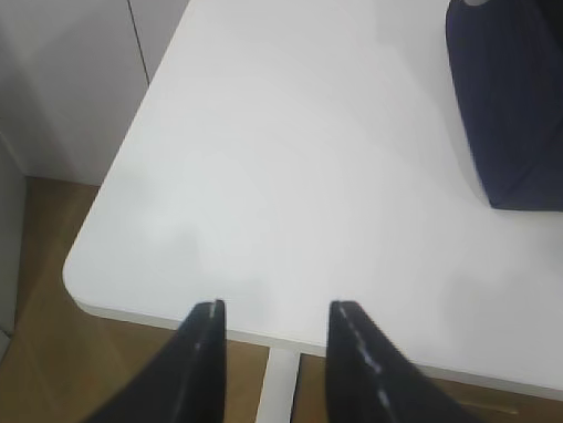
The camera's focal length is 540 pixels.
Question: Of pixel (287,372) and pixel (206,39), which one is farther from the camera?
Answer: That would be pixel (287,372).

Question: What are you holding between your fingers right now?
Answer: Nothing.

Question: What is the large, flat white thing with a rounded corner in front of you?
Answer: It is a white tabletop.

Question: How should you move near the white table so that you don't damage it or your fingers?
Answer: Slowly, without hitting its edge.

